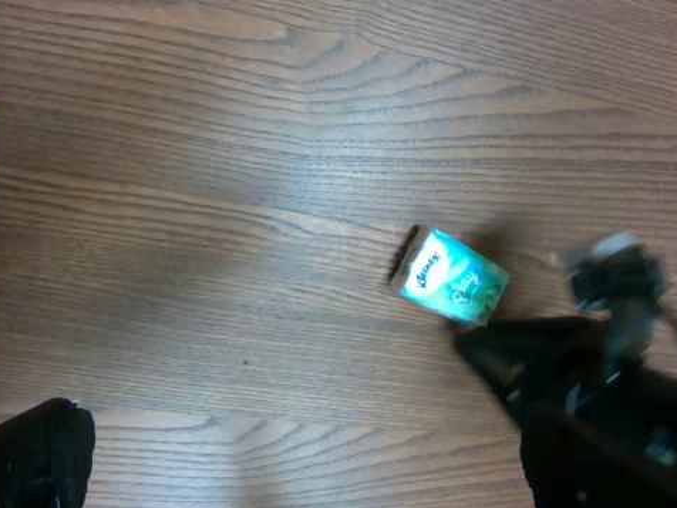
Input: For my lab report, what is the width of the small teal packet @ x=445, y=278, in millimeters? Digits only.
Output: 51
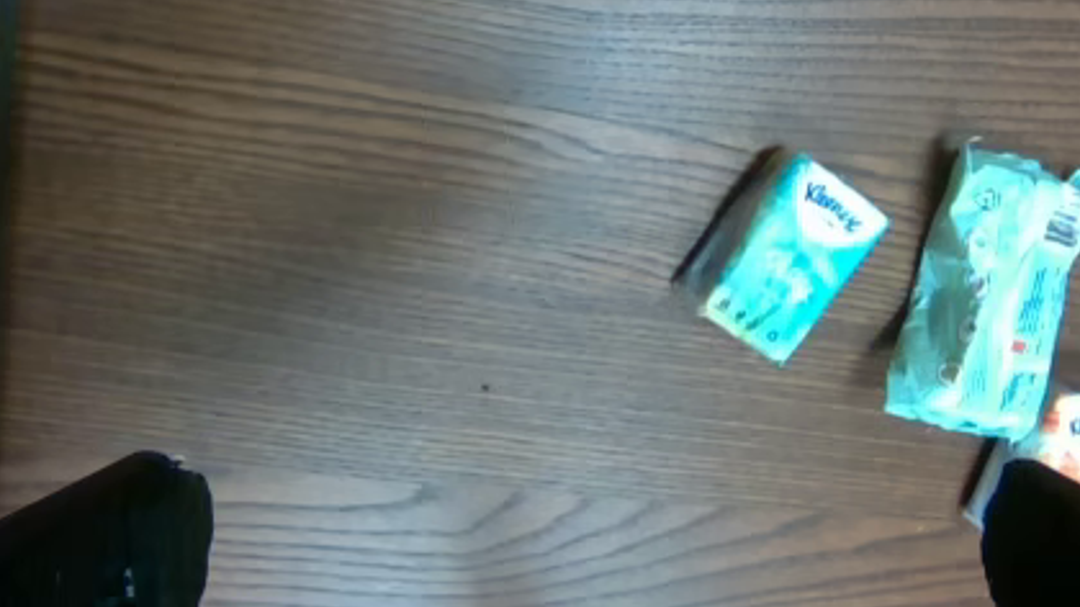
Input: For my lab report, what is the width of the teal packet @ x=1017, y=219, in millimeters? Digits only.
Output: 61
